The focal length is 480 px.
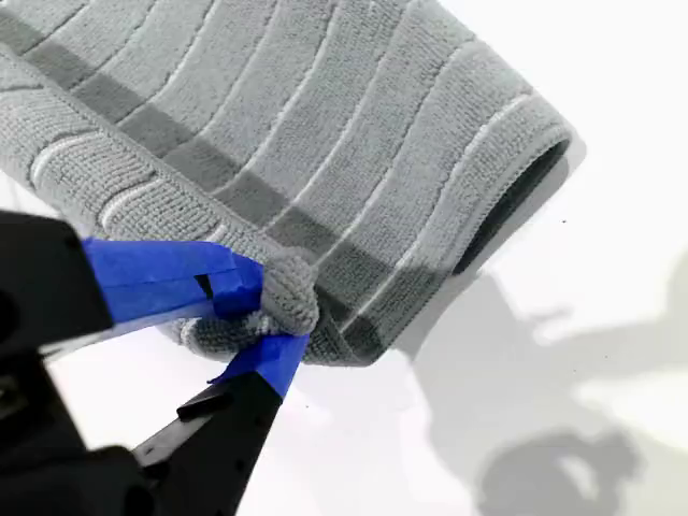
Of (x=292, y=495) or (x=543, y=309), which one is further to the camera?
(x=292, y=495)

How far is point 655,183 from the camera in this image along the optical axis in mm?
150

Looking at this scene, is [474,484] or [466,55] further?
[474,484]

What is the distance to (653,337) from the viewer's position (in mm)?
160

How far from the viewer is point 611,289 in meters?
0.16

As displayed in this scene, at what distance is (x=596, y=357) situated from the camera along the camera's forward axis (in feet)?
0.56

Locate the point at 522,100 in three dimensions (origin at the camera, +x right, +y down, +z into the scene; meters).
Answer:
(0.055, -0.050, 0.154)

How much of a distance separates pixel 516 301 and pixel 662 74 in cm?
8.4

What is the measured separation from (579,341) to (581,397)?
0.069ft

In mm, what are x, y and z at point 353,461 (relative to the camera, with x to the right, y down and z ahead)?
(2, 96, 229)

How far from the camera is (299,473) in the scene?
24.4cm

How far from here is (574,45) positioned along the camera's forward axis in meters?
0.15

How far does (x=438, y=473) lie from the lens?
0.21 metres

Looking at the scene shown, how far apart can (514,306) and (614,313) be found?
32 millimetres

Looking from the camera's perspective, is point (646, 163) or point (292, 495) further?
point (292, 495)

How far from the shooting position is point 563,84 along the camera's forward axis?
0.15 metres
